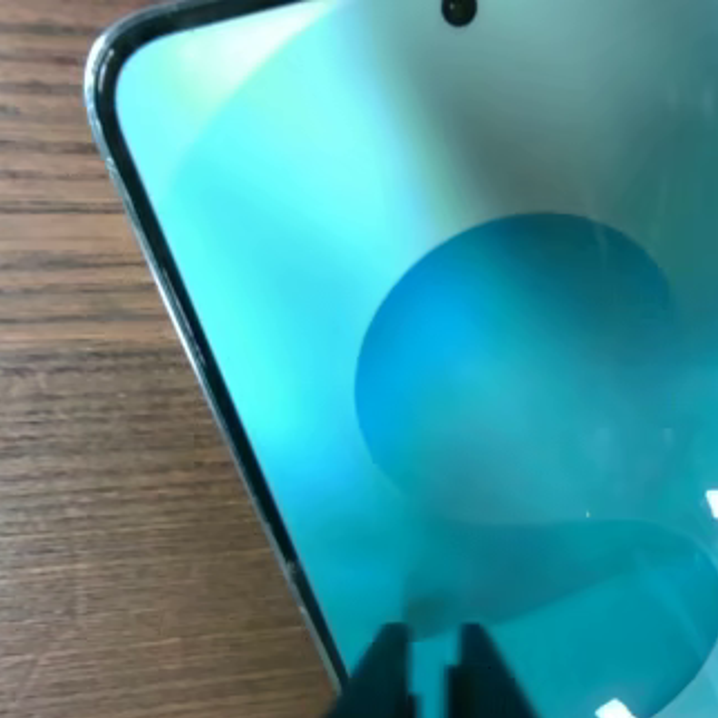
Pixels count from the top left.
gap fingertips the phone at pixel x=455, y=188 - 6.0 cm
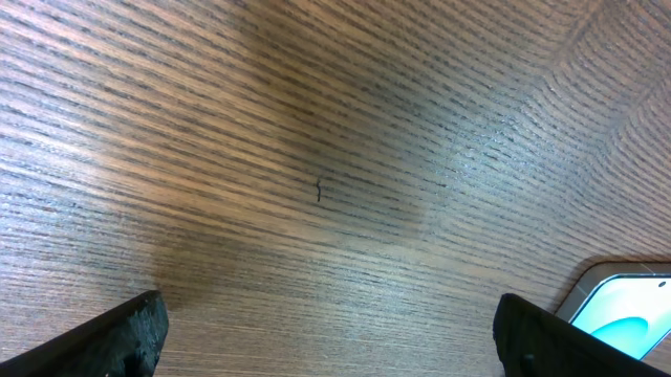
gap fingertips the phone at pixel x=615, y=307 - 13.2 cm
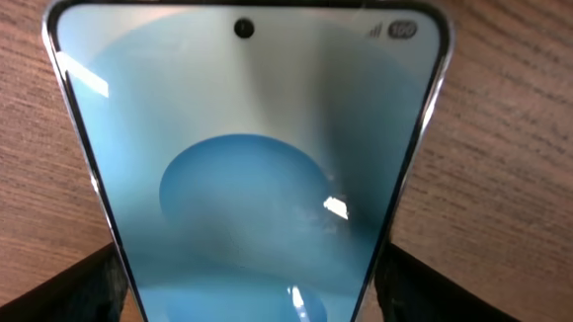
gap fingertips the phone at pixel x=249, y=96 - 5.4 cm
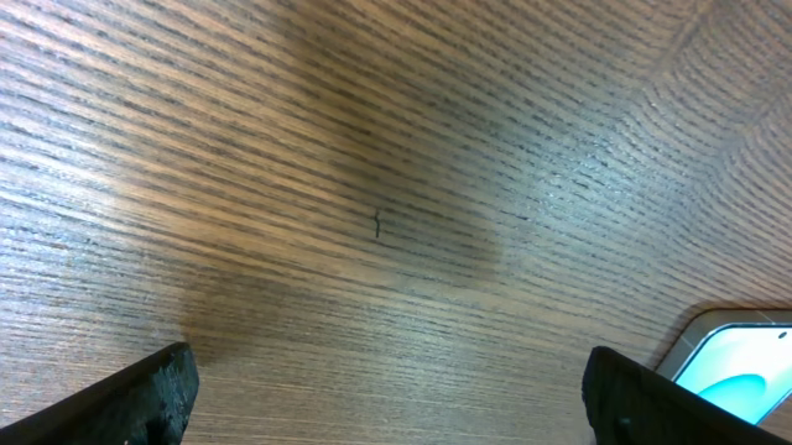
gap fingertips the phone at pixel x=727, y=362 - 13.1 cm
